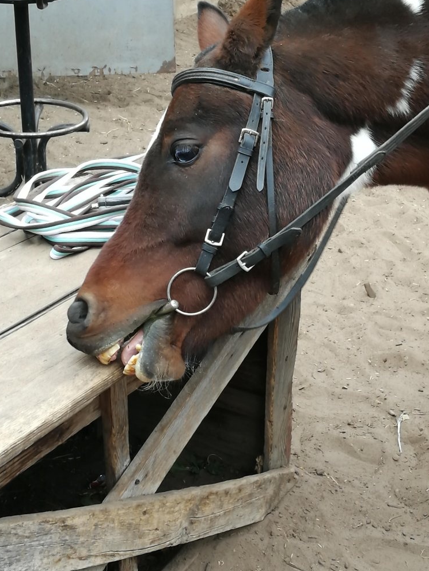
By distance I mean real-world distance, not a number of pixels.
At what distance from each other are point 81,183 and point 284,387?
40.7 inches

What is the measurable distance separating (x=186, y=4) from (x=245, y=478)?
5.72 metres

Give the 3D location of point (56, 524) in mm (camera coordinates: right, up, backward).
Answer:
(-399, -605, -1809)

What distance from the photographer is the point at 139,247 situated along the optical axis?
65.7 inches

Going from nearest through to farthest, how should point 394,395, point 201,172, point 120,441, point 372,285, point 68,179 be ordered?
point 201,172 → point 120,441 → point 68,179 → point 394,395 → point 372,285

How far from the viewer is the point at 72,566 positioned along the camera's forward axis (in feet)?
6.18

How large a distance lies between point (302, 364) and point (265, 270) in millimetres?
1898

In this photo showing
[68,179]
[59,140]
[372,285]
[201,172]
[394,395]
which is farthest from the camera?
[59,140]

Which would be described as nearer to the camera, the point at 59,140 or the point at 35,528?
the point at 35,528

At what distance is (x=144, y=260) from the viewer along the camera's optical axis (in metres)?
1.66

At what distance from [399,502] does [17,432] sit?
1818mm

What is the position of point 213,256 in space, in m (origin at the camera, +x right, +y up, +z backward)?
(0.00, 0.07, -1.68)

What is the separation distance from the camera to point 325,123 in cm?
177

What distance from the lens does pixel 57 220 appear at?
2.28 m

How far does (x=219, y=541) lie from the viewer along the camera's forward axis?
8.43ft

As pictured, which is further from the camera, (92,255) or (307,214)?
(92,255)

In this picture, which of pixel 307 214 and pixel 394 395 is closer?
pixel 307 214

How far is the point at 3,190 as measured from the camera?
3.59 m

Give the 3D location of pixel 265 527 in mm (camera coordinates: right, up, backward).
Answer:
(190, -901, -2643)

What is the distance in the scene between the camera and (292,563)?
250 cm

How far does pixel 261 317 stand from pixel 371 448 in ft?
4.01

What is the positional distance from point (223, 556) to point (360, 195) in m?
3.16

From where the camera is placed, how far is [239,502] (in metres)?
2.50
